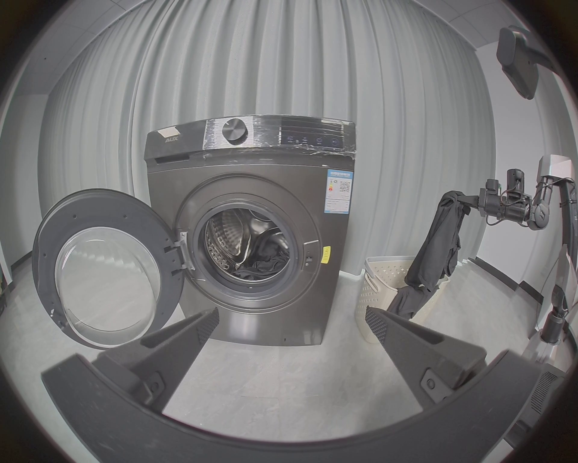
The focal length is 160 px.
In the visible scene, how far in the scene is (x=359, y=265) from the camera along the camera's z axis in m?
1.090

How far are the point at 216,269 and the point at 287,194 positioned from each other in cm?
37.5

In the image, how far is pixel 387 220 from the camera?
0.990m

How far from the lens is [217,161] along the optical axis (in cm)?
35.1

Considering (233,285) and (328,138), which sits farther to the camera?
(233,285)

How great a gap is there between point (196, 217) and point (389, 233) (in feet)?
3.773

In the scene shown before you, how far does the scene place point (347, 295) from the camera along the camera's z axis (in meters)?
0.938

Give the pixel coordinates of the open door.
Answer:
(102, 265)

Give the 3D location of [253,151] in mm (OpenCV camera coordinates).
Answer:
(-83, -188, 344)

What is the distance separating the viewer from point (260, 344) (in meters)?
0.591

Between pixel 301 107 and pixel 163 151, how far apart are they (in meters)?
0.766

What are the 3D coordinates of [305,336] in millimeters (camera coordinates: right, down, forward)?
(69, 433, 570)

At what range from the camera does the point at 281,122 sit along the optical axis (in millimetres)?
328

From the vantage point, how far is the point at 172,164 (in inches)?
13.80

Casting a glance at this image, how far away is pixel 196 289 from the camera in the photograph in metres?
0.487

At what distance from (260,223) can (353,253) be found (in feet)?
2.437

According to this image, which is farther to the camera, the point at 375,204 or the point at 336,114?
the point at 375,204

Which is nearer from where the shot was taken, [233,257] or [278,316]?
[278,316]
